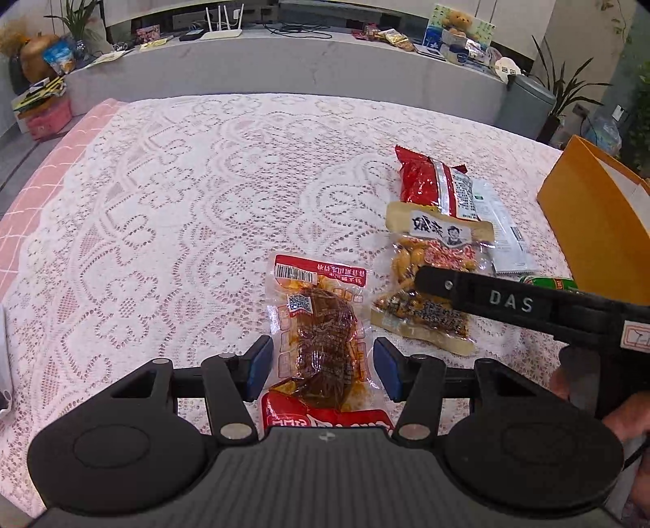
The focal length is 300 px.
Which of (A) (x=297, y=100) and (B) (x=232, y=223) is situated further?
(A) (x=297, y=100)

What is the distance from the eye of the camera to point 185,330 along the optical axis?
0.638 ft

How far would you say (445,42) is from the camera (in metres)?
1.143

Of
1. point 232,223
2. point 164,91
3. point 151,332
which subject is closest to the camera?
point 151,332

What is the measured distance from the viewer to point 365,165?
1.059 ft

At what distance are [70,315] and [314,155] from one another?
11.65 inches

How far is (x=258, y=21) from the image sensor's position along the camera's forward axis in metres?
1.110

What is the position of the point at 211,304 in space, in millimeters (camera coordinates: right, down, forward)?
(-85, 24, 209)

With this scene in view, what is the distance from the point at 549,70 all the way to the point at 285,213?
2.002 meters

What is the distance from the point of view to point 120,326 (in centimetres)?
18.8

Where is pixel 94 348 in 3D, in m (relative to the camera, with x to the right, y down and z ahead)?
(-0.176, 0.058, 0.174)

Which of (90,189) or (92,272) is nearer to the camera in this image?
(92,272)

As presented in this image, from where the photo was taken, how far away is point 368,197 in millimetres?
289

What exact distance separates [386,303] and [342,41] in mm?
1369

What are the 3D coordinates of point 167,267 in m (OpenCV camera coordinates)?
(-0.129, -0.003, 0.221)

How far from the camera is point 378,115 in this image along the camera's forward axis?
0.404m

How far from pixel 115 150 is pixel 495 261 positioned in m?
0.471

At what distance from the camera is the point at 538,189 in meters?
0.359

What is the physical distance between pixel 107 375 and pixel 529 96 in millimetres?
1675

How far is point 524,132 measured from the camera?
1.181 m

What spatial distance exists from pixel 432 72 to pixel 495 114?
17.37 inches

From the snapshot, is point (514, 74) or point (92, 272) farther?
point (514, 74)

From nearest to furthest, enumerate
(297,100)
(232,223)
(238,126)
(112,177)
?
1. (232,223)
2. (112,177)
3. (238,126)
4. (297,100)
